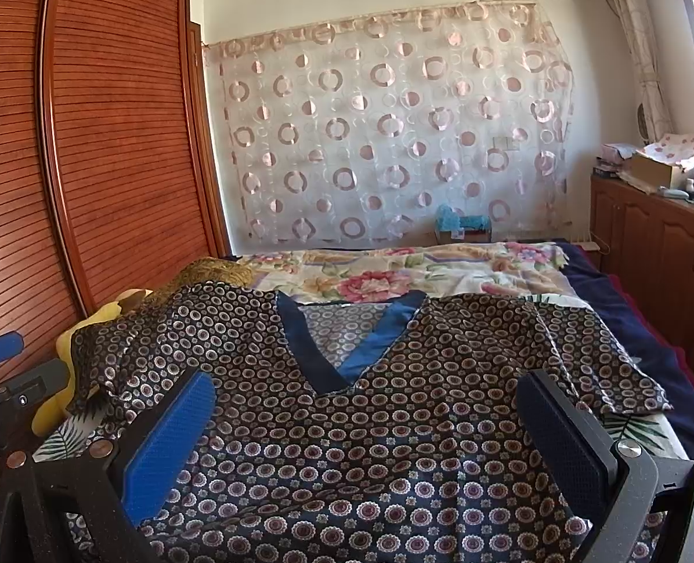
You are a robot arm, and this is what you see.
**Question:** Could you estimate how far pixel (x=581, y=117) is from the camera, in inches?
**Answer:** 64.8

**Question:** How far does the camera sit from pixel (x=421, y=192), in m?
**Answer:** 2.055

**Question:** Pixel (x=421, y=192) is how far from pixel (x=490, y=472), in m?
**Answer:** 1.987

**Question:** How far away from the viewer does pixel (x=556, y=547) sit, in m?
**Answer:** 0.146

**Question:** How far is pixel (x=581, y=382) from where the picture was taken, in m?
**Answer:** 0.262

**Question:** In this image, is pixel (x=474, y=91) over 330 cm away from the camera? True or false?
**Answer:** false

